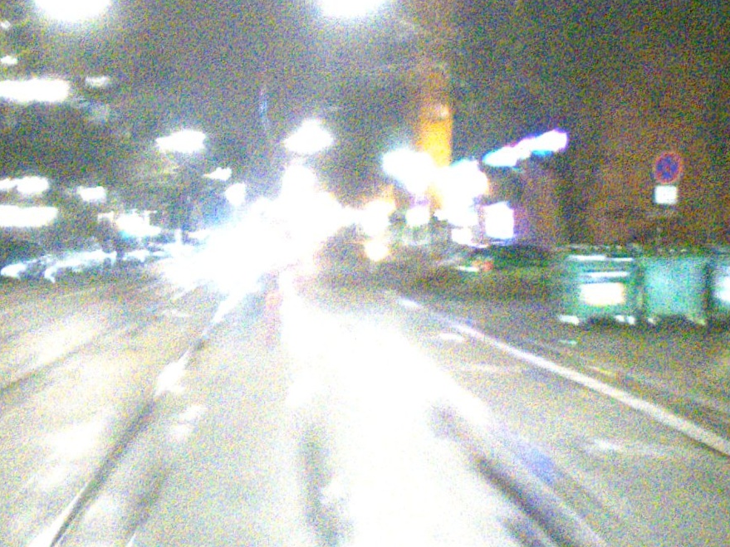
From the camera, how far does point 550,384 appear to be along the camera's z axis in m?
15.7

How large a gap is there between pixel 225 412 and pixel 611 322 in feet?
42.9

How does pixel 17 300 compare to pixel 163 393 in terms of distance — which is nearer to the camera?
pixel 163 393

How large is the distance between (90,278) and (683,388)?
47812 millimetres

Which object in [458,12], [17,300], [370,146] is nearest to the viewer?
[458,12]

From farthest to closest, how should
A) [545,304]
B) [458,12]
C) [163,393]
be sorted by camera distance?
[458,12] > [545,304] > [163,393]

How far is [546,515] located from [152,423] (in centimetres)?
493

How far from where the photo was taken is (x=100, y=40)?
2032 inches

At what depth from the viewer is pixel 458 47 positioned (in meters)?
38.9

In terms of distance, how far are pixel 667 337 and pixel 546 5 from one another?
15411 mm

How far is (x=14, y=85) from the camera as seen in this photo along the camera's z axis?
39059 millimetres

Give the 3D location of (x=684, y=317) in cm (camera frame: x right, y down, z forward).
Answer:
(559, 73, 2379)

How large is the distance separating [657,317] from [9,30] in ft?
73.4

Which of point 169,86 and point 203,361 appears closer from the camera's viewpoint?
point 203,361

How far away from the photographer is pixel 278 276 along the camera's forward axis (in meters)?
78.5

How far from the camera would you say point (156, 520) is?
737 cm

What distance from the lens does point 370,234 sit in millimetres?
65717

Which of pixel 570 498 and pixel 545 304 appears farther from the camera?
pixel 545 304

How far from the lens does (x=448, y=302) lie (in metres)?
37.4

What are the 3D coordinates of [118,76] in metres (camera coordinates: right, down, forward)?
(-10.14, -7.71, 54.49)

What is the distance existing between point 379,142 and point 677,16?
137 ft

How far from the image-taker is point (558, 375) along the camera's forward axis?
16.8 meters

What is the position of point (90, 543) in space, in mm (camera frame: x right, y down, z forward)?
(-1391, 1300, 6770)
